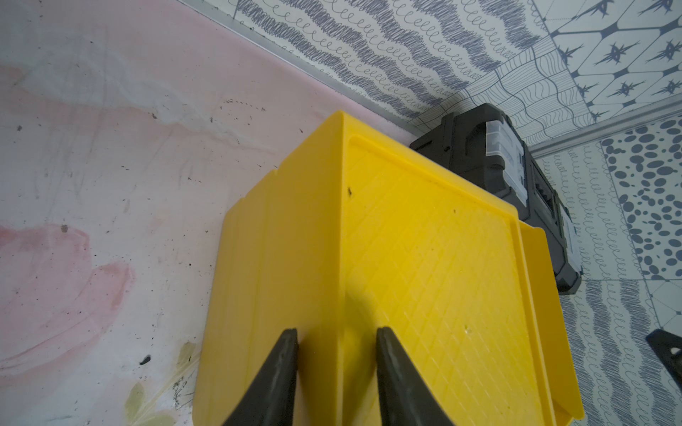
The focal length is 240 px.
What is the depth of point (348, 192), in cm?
10.6
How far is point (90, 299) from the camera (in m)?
0.20
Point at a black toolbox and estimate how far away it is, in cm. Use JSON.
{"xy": [474, 144], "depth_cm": 38.7}
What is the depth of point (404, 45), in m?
0.38
